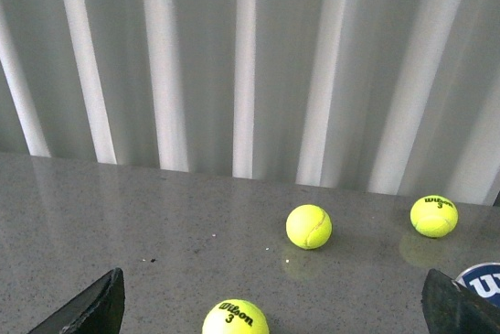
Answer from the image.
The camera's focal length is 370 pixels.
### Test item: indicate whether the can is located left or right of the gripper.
right

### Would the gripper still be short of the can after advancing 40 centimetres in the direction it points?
no

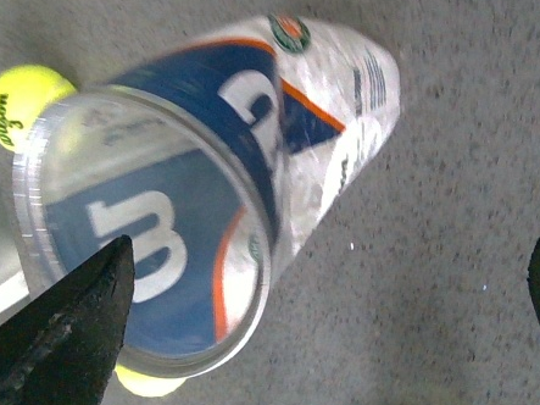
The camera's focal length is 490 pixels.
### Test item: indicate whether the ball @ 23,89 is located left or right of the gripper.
left

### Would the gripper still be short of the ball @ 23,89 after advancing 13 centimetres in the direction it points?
yes

